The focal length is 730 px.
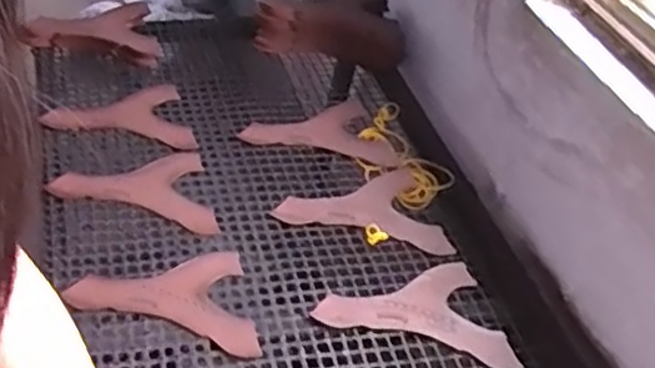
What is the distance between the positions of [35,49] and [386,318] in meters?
0.75

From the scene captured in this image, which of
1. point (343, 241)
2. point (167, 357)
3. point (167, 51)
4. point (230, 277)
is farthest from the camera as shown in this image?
point (167, 51)

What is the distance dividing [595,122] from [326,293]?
1.184ft

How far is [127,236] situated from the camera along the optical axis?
92.2 cm

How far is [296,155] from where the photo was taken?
1.11 meters

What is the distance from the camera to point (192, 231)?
3.117 ft

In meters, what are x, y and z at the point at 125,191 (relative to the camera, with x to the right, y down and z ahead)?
(-0.277, 0.011, 0.976)

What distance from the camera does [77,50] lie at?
1.21 m

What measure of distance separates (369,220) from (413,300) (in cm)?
14.9

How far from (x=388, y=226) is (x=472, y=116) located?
0.23 meters

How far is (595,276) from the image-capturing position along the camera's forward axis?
94.1cm

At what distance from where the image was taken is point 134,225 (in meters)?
0.94

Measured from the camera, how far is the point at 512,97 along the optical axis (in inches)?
41.21

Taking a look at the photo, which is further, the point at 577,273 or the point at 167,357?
the point at 577,273

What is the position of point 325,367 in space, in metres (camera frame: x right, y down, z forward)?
(-0.006, 0.206, 0.844)

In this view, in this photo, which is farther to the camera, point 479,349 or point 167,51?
point 167,51

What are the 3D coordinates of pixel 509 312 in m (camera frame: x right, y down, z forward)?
(0.212, 0.155, 0.953)

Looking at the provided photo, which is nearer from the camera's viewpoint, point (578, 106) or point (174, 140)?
point (578, 106)

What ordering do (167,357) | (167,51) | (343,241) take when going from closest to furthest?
(167,357)
(343,241)
(167,51)

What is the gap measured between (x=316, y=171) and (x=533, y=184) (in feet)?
0.94

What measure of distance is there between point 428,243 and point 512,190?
5.59 inches

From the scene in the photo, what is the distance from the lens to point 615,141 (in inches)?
34.64

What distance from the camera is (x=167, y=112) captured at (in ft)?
3.68
